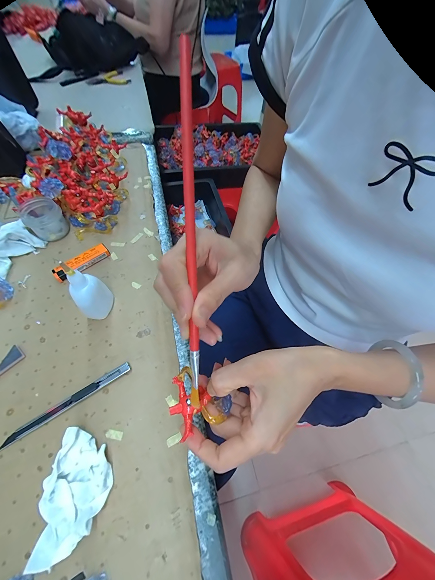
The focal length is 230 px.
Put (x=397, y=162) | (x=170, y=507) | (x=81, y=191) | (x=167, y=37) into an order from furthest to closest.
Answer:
(x=167, y=37) > (x=81, y=191) > (x=170, y=507) > (x=397, y=162)

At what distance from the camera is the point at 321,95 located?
0.18m

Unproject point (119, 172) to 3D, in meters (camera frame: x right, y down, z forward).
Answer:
(-0.200, -0.238, 0.475)

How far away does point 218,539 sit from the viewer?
21.6 cm

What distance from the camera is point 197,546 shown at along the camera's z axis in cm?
20.8

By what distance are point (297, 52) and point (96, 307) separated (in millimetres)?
316

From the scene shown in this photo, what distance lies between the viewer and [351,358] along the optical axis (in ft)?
0.68

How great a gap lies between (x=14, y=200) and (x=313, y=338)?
1.884 feet

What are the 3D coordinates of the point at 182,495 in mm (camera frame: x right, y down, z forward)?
(-34, 199, 226)

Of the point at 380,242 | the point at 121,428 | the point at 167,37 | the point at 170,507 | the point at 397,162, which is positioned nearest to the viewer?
the point at 397,162

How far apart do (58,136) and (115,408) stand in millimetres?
560

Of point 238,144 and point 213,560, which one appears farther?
point 238,144

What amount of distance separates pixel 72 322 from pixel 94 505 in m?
0.20

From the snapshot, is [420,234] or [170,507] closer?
[420,234]

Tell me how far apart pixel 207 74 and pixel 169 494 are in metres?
1.65

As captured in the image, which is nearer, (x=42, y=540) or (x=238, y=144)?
(x=42, y=540)

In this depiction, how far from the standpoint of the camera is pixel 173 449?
0.799 ft

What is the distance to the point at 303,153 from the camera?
0.21m

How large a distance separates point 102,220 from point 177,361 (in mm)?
265

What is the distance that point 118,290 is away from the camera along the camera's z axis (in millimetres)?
337

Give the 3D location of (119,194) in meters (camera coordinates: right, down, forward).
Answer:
(-0.179, -0.175, 0.428)

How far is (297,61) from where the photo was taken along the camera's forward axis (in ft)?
0.62

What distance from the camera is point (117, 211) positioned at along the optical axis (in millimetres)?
420
